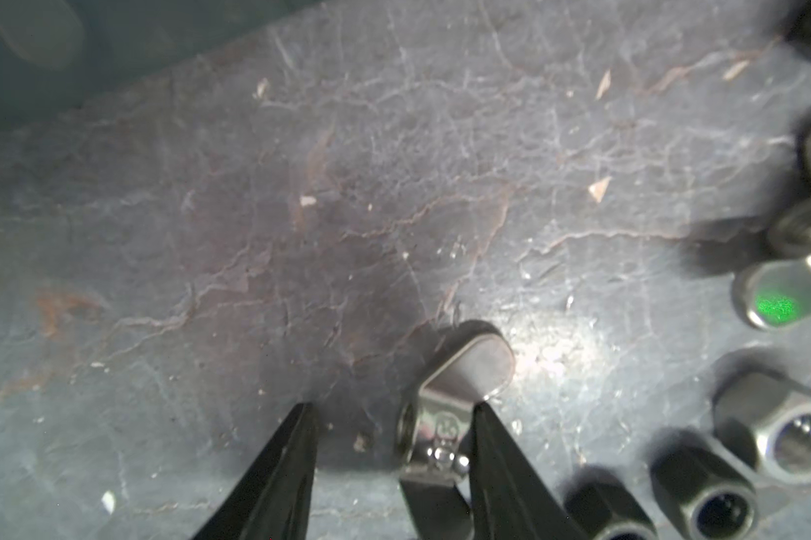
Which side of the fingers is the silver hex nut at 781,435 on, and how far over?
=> Right by 11.0 cm
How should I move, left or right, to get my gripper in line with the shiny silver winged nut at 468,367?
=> Right
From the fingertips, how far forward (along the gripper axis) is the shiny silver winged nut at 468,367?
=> About 0.5 cm
